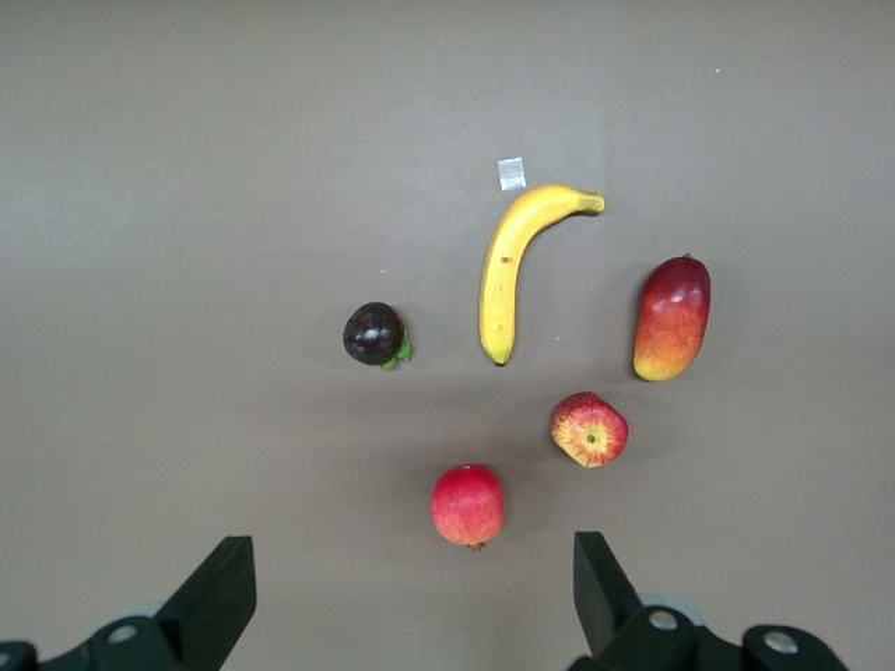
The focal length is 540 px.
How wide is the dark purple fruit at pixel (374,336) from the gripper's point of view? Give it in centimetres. 6.1
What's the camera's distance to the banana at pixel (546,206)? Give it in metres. 0.499
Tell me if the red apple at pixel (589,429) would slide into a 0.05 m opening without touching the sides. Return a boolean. false
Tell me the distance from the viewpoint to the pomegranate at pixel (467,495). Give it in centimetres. 52.3
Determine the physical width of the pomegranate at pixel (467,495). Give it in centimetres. 7.2
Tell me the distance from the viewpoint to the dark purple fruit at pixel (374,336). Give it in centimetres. 51.6
